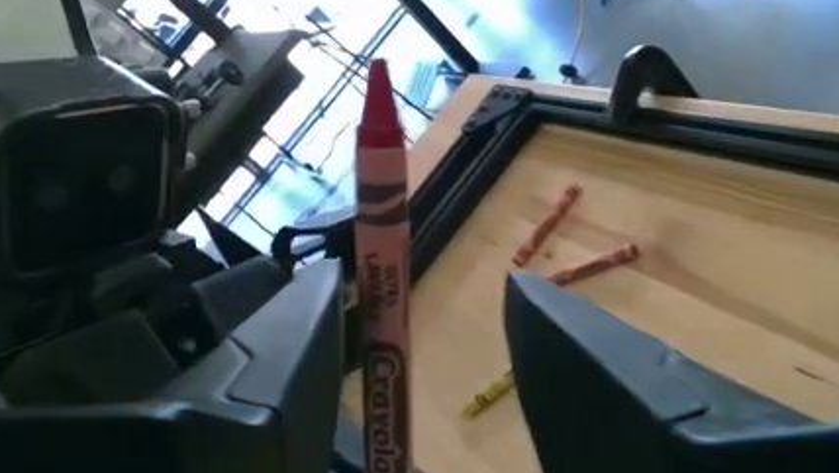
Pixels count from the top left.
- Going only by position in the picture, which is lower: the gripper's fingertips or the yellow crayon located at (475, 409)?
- the yellow crayon located at (475, 409)
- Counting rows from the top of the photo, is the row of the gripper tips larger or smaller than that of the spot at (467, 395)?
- smaller
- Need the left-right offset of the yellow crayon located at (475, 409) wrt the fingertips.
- right by 0.054 m
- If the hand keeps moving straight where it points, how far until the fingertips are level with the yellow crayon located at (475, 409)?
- 0.257 m
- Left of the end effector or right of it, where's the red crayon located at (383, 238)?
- left
